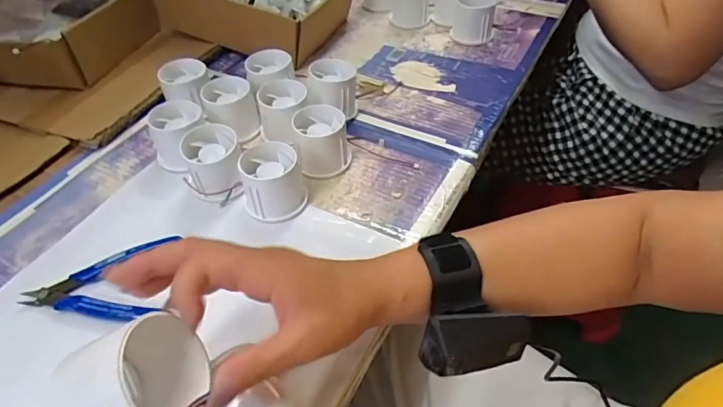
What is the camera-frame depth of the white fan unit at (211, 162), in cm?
43.7
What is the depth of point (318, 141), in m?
0.438
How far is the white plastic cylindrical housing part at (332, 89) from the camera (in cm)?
52.0
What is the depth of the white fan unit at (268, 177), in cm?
42.4
